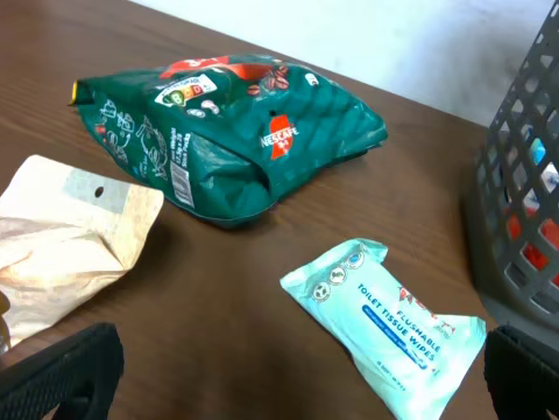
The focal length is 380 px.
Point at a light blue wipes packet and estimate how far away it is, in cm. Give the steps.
Position in the image: (414, 348)
Edges: (334, 247), (456, 388)
Size in pixels = √((456 − 334)² + (388 − 247)²) = 186 px
Actual size ≈ 11.6 cm
Distance = focal length × actual size ÷ size in pixels = 380 × 11.6 ÷ 186 = 23.7 cm
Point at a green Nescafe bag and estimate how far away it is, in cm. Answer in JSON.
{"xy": [223, 127], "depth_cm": 27.6}
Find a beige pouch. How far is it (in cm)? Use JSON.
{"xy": [28, 257], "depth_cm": 19.2}
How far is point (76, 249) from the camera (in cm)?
19.9
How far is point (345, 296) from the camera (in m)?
0.24
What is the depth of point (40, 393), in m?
0.07
